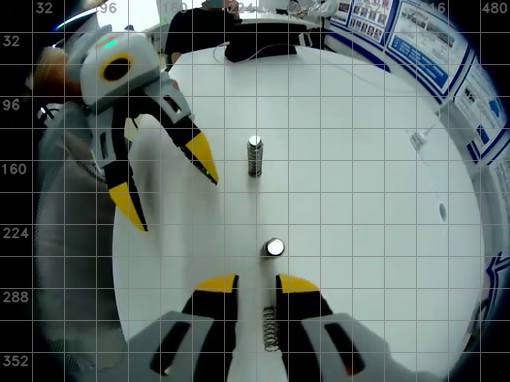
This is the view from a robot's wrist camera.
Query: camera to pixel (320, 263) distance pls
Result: 6.4in
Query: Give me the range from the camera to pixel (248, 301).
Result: 5.8in
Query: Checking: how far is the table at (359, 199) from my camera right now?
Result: 7.6in
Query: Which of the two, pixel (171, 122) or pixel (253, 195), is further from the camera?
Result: pixel (253, 195)
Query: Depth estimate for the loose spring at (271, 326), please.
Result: 5.3in
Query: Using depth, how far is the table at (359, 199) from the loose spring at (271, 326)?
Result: 7.3in
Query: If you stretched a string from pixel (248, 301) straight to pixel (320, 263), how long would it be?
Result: 3.4in
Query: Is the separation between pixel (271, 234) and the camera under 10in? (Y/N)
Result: Y
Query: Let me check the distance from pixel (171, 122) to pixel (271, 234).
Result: 5.9in
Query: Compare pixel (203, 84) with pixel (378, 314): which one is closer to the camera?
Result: pixel (378, 314)
